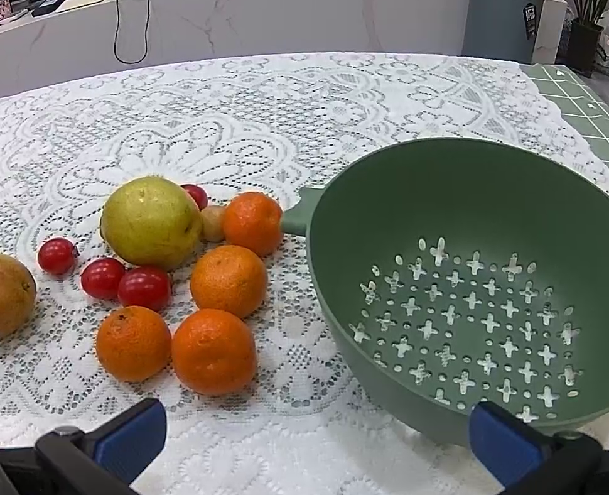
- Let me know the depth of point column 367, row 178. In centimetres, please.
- approx. 27.6 centimetres
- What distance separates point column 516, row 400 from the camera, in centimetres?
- approx. 24.1 centimetres
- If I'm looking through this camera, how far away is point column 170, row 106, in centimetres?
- approx. 50.6 centimetres
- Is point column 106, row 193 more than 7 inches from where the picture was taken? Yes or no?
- yes
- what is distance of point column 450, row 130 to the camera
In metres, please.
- approx. 0.452 metres
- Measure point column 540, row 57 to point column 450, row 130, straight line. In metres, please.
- approx. 1.487 metres
